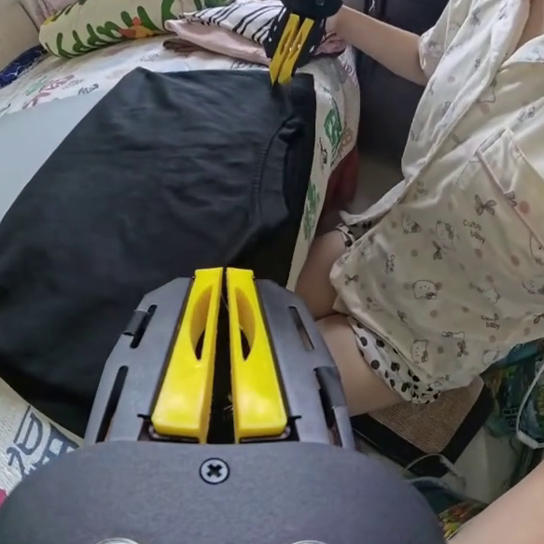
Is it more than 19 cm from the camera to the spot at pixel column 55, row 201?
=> yes
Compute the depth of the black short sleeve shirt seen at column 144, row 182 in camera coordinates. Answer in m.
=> Its depth is about 0.300 m.
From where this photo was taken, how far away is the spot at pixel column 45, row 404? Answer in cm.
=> Estimated at 17.6 cm.
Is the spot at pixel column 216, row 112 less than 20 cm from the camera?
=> no
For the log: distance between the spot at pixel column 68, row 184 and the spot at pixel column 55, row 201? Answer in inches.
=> Approximately 1.4 in.
